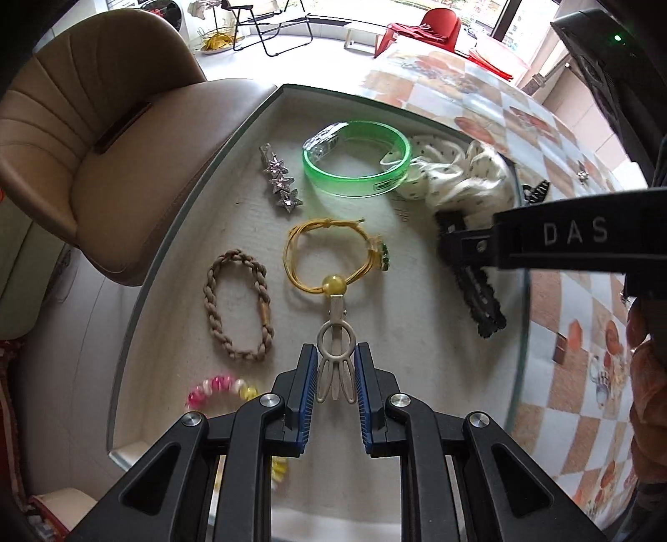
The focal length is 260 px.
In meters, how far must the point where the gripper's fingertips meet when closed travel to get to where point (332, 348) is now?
0.003

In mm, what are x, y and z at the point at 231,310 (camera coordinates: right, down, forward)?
(-60, 14, 138)

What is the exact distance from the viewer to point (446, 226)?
0.15 meters

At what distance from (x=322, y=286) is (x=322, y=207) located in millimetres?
56

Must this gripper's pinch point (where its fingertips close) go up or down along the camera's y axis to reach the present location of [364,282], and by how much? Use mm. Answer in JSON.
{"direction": "up", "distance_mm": 36}

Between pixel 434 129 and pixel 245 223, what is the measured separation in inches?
6.36

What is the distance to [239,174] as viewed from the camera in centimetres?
15.8

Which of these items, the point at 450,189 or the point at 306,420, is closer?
the point at 306,420

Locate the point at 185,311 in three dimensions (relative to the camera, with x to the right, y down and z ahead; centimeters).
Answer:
(-9.0, 1.5, 13.3)

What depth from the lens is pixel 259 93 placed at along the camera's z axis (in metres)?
0.39

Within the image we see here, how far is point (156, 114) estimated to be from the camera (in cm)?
35.2

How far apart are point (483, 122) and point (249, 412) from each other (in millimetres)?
354

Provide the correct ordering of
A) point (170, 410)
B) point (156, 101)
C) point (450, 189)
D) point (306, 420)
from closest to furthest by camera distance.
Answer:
point (306, 420), point (170, 410), point (450, 189), point (156, 101)

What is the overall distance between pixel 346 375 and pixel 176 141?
0.45 meters

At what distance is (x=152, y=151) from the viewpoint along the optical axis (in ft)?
1.05

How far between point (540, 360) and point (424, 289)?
122 mm

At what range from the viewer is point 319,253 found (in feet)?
0.50

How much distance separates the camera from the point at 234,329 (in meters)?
0.14

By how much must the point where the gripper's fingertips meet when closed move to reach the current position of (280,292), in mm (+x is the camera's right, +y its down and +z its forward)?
(-31, -31, 13)

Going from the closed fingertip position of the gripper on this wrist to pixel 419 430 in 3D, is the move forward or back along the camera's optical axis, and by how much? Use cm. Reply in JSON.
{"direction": "back", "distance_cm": 6.8}

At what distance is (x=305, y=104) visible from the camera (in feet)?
0.57

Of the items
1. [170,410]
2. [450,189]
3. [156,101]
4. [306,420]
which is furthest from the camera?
[156,101]

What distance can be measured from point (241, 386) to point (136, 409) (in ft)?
0.23

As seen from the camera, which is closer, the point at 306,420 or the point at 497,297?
the point at 306,420

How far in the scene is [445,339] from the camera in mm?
146

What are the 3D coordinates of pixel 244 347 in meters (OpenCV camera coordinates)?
(-0.051, 0.034, 0.133)

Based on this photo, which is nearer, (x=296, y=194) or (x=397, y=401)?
(x=397, y=401)
